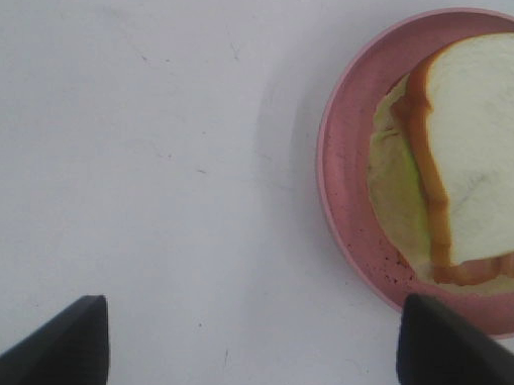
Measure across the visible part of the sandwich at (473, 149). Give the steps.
Real size: about 15.5 cm
Opposite edges: (473, 37), (473, 285)
Apparent size = 285 - 37 = 248 px
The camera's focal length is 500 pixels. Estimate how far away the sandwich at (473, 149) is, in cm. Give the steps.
Distance from the camera = focal length * real size / apparent size = 500 * 15.5 / 248 = 31.2 cm
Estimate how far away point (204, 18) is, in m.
0.347
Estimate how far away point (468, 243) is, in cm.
29.6
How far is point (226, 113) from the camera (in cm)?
34.1
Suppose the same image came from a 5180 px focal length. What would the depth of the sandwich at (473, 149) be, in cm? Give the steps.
Distance from the camera = focal length * real size / apparent size = 5180 * 15.5 / 248 = 323.8 cm
